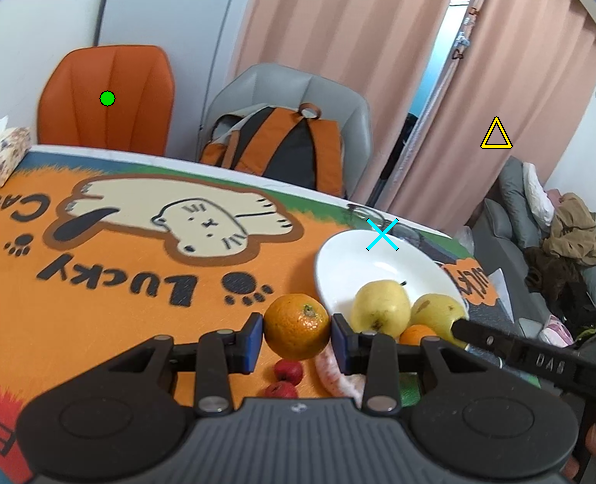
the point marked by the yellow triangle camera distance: 143.9 cm
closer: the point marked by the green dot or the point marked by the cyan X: the point marked by the cyan X
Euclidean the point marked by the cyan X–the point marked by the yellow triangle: 174.3 cm
